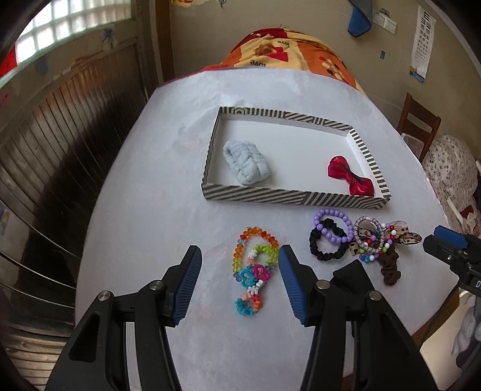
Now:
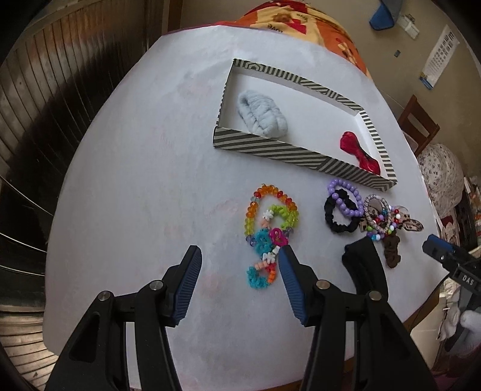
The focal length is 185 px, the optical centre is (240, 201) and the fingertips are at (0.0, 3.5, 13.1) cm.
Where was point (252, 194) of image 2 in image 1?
[239, 237]
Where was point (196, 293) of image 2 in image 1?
[193, 321]
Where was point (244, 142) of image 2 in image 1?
[229, 192]
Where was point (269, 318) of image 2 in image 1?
[257, 341]
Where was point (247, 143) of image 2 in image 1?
[232, 192]
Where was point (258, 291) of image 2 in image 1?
[245, 318]
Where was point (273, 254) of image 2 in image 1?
[256, 287]
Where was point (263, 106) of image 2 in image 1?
[244, 155]
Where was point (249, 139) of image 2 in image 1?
[233, 189]
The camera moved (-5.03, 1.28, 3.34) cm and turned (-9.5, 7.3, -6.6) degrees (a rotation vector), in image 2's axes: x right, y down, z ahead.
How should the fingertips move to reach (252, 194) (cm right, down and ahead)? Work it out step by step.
Same point in image 1: (239, 237)
Lens distortion: small
With the camera's turn undone = (239, 237) rotated by (9.5, -7.3, 6.6) degrees = (213, 204)
Shift in x = 213 - 252 = -39 px
Pixels from centre = 213 - 240 = -27 px
Depth = (focal length · move right - pixels from centre · move ahead) / shift = (185 · (-5.03) - (-27) · 3.34) / (-39) = (-930.55 - (-90.18)) / (-39) = -840.37 / (-39) = 21.5 cm
Right of the camera = (x - centre x) · depth / focal length = (252 - 240) · 21.5 / 185 = 1.4 cm
Down from the camera = (y - centre y) · depth / focal length = (194 - 201) · 21.5 / 185 = -0.8 cm
Offset = (right, down, depth) - fingertips = (1.4, -0.8, 21.5) - (0.0, 3.5, 13.1) = (1.4, -4.3, 8.4) cm
Would the fingertips close on that exact spot? no
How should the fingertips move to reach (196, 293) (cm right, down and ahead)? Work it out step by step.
Same point in image 1: (193, 321)
Lens distortion: too large to triangulate
Depth ≈ 15.7 cm
Right of the camera ≈ -4.2 cm
Down from the camera ≈ 8.7 cm
Offset = (right, down, depth) - fingertips = (-4.2, 8.7, 15.7) - (0.0, 3.5, 13.1) = (-4.2, 5.2, 2.6) cm
Would the fingertips close on that exact spot? no
